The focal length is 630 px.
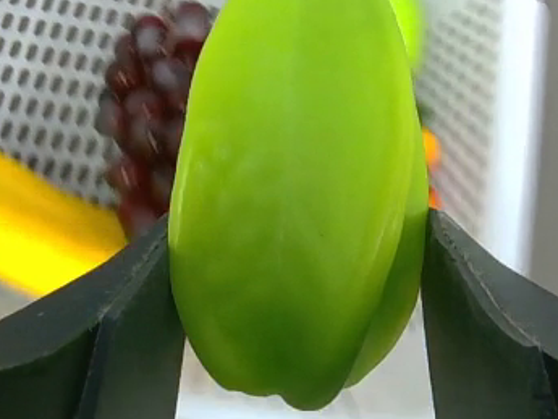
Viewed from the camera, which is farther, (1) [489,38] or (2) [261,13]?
(1) [489,38]

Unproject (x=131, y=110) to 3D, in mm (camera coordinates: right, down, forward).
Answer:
(-67, -45, 289)

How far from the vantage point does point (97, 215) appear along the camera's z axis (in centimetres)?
28.9

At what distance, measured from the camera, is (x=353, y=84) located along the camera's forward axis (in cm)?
11.3

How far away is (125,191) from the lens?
0.927 feet

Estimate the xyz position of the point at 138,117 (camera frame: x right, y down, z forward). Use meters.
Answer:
(-0.063, -0.042, 0.284)

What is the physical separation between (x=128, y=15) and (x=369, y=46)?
0.933 ft

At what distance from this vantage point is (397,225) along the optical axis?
11.7 centimetres

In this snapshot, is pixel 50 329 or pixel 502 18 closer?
pixel 50 329

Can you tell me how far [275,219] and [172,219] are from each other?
2.3 centimetres

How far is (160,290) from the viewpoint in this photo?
0.117 metres

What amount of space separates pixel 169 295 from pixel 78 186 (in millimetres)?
242

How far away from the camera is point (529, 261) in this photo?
35.9cm

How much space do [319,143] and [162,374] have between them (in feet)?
0.167

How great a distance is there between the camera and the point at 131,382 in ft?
0.327

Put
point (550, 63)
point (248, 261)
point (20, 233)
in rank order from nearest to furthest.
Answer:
point (248, 261), point (20, 233), point (550, 63)

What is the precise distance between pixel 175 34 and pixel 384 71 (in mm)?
203

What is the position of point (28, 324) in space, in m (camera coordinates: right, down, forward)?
(-0.033, 0.015, 0.087)

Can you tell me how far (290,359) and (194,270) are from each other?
0.023 m

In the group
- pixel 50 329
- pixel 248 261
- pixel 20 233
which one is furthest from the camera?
pixel 20 233

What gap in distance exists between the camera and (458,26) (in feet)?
1.002

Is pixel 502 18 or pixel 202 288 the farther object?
pixel 502 18

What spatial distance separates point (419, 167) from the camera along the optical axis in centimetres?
12.6
